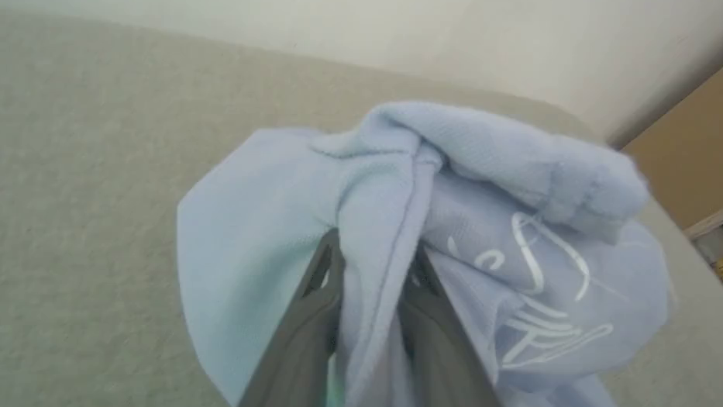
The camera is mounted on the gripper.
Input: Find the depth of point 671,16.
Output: 65.2 cm from the camera.
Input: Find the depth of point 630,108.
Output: 88.0 cm from the camera.
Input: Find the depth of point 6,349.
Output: 14.8 cm from the camera.
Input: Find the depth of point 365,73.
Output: 41.3 cm from the camera.
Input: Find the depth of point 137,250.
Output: 19.1 cm from the camera.
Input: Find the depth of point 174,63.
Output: 30.3 cm from the camera.
